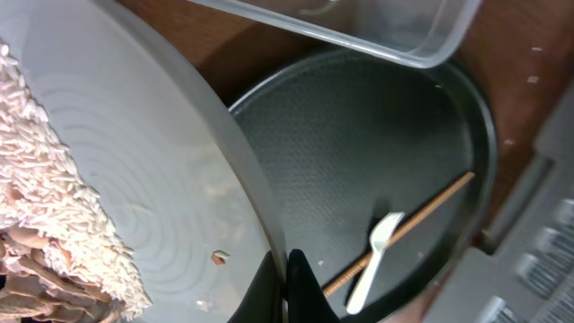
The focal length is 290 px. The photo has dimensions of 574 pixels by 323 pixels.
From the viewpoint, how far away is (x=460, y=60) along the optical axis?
0.892 feet

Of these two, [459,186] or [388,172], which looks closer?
[388,172]

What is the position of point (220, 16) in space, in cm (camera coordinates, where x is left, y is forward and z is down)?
(4.5, 19.2, -9.6)

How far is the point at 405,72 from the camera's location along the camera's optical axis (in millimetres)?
253

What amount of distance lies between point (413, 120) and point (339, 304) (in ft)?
0.800

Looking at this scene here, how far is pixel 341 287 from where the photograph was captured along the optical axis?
0.354m

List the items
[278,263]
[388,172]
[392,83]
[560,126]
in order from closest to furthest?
[278,263]
[392,83]
[388,172]
[560,126]

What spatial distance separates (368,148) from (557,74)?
0.809 feet

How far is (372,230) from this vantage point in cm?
32.7

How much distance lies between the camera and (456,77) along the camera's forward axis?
26.9 centimetres

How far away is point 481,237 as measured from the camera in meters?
0.409

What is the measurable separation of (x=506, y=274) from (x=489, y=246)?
3.9cm

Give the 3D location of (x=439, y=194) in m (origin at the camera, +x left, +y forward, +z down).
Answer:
(-0.177, 0.340, 0.038)

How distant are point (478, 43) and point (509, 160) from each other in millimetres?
172

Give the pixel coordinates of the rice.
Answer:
(54, 206)

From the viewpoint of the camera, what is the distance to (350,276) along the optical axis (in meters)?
0.349

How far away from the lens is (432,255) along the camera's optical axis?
389 mm

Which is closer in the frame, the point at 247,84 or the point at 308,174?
the point at 247,84
